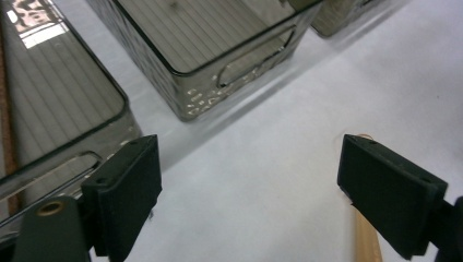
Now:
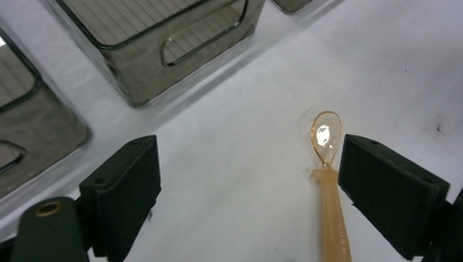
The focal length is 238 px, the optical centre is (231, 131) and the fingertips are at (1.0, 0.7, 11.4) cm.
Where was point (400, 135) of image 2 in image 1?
[432, 160]
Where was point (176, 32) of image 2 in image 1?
[234, 60]
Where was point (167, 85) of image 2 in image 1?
[214, 102]
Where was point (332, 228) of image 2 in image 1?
[366, 246]
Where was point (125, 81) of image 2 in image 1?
[184, 100]
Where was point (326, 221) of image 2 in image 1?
[360, 239]
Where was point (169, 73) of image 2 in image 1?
[220, 93]
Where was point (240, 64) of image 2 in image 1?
[280, 85]
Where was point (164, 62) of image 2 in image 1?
[218, 84]
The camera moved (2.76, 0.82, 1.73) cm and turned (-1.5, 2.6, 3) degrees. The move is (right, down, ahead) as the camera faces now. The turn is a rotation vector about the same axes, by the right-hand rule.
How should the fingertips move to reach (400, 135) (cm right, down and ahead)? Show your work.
Match in image 1: (432, 160)
Lens distortion: small
Without the rotation = (432, 160) rotated by (1.5, -2.6, -3) degrees = (415, 143)
Shift in x = 415 - 400 = 15 px
Pixels from centre = 415 - 231 = 184 px
Depth = (focal length · move right - pixels from centre · move ahead) / shift = (238 · 2.76 - 184 · 1.73) / 15 = (656.88 - 318.32) / 15 = 338.56 / 15 = 22.6 cm
Right of the camera ≈ 16.2 cm
Down from the camera ≈ 0.4 cm
From the fingertips = (right, down, depth) - fingertips = (16.2, 0.4, 22.6) - (1.0, 0.7, 11.4) = (15.2, -0.3, 11.2) cm
Would the fingertips close on that exact spot? no
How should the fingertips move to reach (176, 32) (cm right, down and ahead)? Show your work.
Match in image 1: (234, 60)
Lens distortion: small
Without the rotation = (234, 60) rotated by (1.5, -2.6, -3) degrees = (219, 53)
Shift in x = 219 - 176 = 43 px
Pixels from centre = 219 - 231 = -12 px
Depth = (focal length · move right - pixels from centre · move ahead) / shift = (238 · 2.76 - (-12) · 1.73) / 43 = (656.88 - (-20.76)) / 43 = 677.64 / 43 = 15.8 cm
Right of the camera = (x - centre x) · depth / focal length = (176 - 231) · 15.8 / 238 = -3.7 cm
Down from the camera = (y - centre y) · depth / focal length = (32 - 131) · 15.8 / 238 = -6.6 cm
From the fingertips = (right, down, depth) - fingertips = (-3.7, -6.6, 15.8) - (1.0, 0.7, 11.4) = (-4.7, -7.3, 4.4) cm
Would the fingertips close on that exact spot? no
